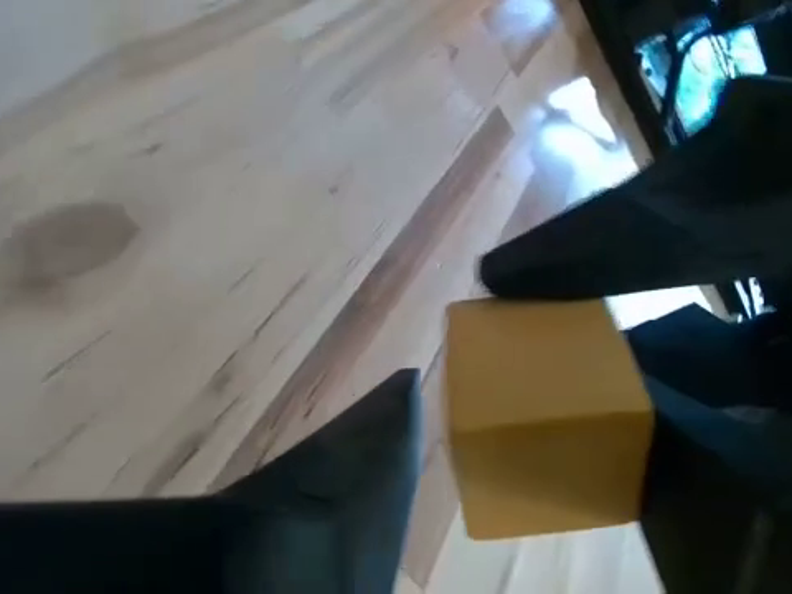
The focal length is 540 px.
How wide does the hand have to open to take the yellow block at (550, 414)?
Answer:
3.1 centimetres.
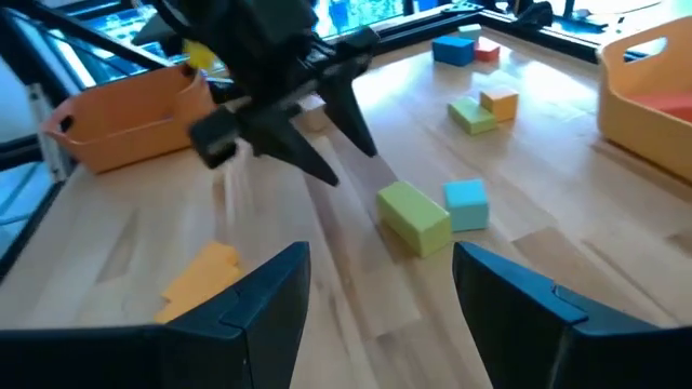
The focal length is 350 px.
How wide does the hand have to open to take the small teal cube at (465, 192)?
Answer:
2.9 centimetres.
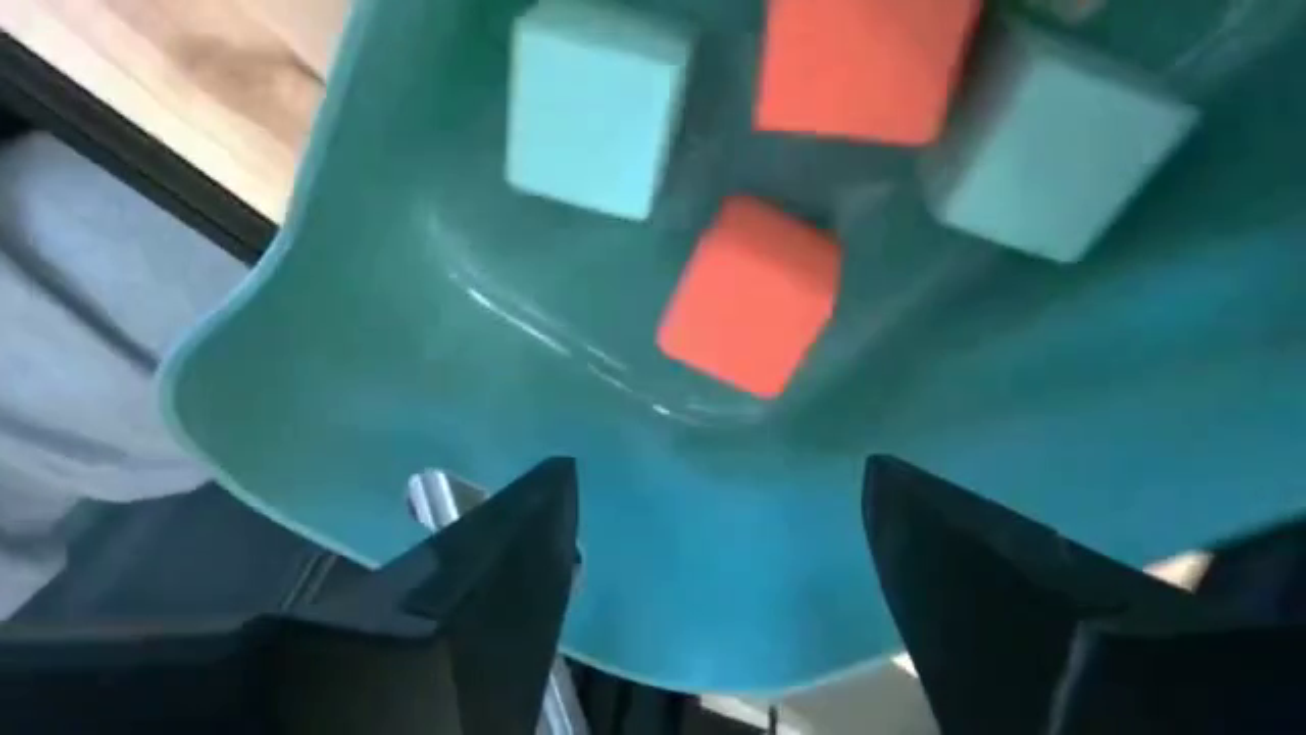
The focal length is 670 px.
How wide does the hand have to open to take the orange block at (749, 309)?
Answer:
3.1 centimetres.
